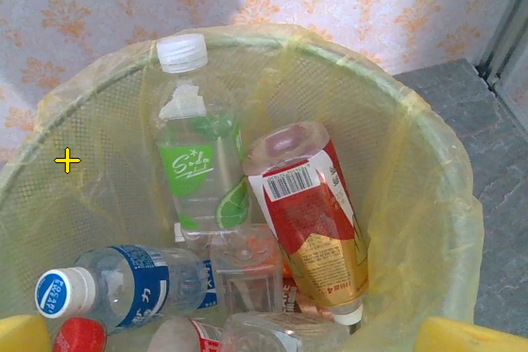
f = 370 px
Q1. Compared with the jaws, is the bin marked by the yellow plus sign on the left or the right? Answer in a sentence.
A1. Pretty sure it's left.

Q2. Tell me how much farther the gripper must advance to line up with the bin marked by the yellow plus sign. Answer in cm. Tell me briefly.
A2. About 17.9 centimeters, forward only.

